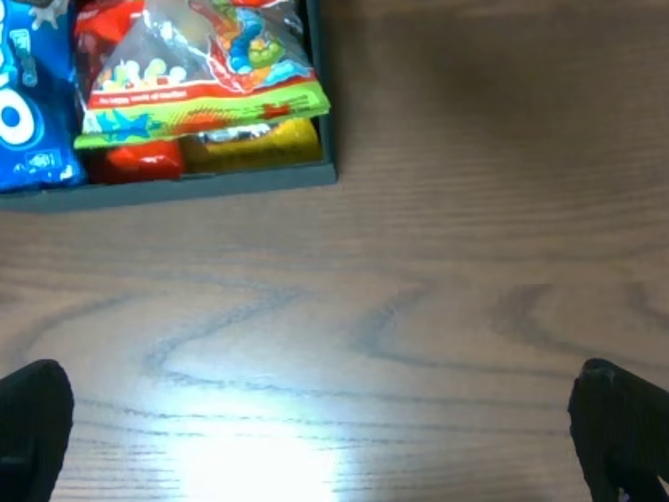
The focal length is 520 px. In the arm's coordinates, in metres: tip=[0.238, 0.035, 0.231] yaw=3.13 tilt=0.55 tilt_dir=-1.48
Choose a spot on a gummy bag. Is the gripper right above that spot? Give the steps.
Gummy bag: at (209, 69)
Where the gripper would land: (340, 309)
Offset right in the image ≈ -0.063 m
Offset up in the image ≈ 0.122 m
Image right, in the arm's axes = (cos(yaw), sin(yaw)) = (cos(3.13), sin(3.13)) = (-1.000, 0.012)
Image up, in the arm's axes = (-sin(yaw), cos(yaw)) = (-0.012, -1.000)
Move = offset right × image right + offset up × image up = -0.063 × (-1.000, 0.012) + 0.122 × (-0.012, -1.000) = (0.062, -0.123) m
Target = tip + move = (0.238, 0.035) + (0.062, -0.123) = (0.300, -0.088) m
Length of the move = √(0.062² + (-0.123)²) = 0.138 m
Lined up (within 0.02 m)? 0.138 ≥ 0.02, so no
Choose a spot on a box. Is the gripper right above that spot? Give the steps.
Box: at (312, 174)
Where the gripper would land: (340, 309)
Offset right in the image ≈ -0.015 m
Offset up in the image ≈ 0.078 m
Image right, in the arm's axes = (cos(yaw), sin(yaw)) = (cos(3.13), sin(3.13)) = (-1.000, 0.012)
Image up, in the arm's axes = (-sin(yaw), cos(yaw)) = (-0.012, -1.000)
Move = offset right × image right + offset up × image up = -0.015 × (-1.000, 0.012) + 0.078 × (-0.012, -1.000) = (0.014, -0.078) m
Target = tip + move = (0.238, 0.035) + (0.014, -0.078) = (0.252, -0.043) m
Length of the move = √(0.014² + (-0.078)²) = 0.079 m
Lined up (within 0.02 m)? 0.079 ≥ 0.02, so no
